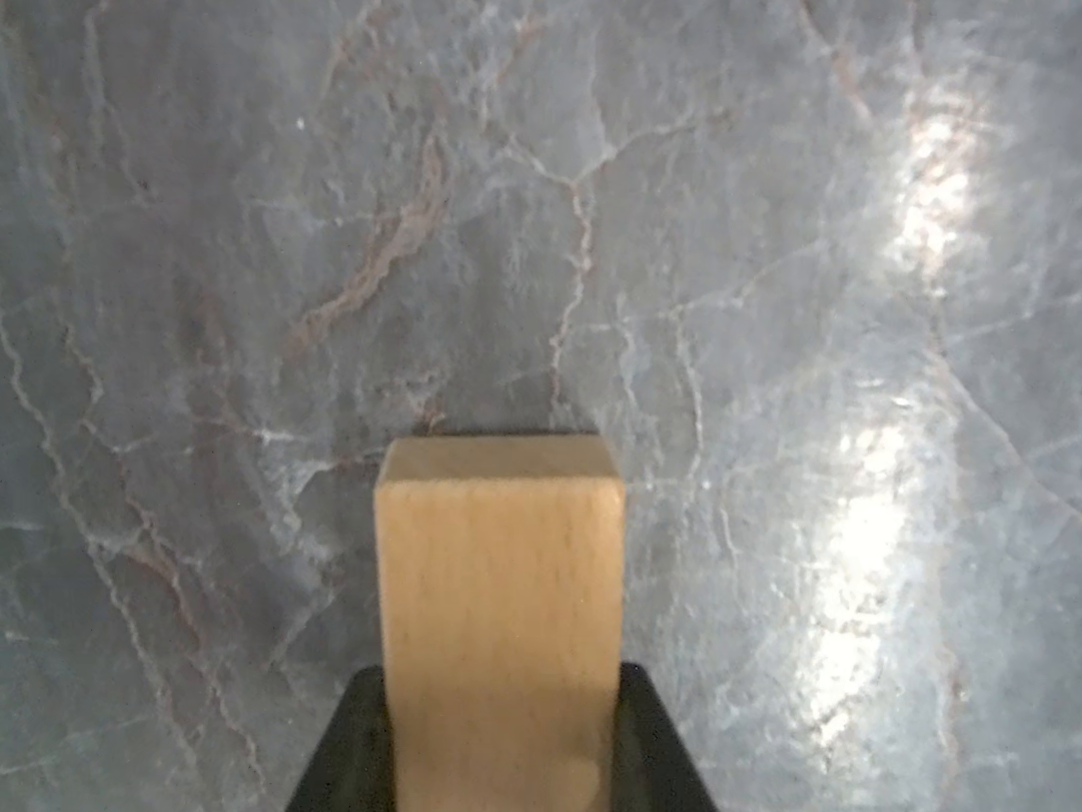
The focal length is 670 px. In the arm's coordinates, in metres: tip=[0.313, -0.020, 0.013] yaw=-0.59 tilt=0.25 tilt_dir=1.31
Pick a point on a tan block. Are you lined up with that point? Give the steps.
Tan block: at (506, 694)
Spot straight below the gripper: (512, 721)
Gap right in the picture ≈ 0.001 m
Gap up in the picture ≈ 0.014 m
Picture right, in the arm's axes = (cos(yaw), sin(yaw)) = (cos(-0.59), sin(-0.59)) = (0.831, -0.556)
Picture up, in the arm's axes = (-sin(yaw), cos(yaw)) = (0.556, 0.831)
Move = gap right × picture right + gap up × picture up = 0.001 × (0.831, -0.556) + 0.014 × (0.556, 0.831) = (0.009, 0.011) m
Goal = tip + move = (0.313, -0.020) + (0.009, 0.011) = (0.322, -0.009) m
Distance to move = √(0.009² + 0.011²) = 0.014 m
Lined up (within 0.02 m)? 0.014 < 0.02, so yes
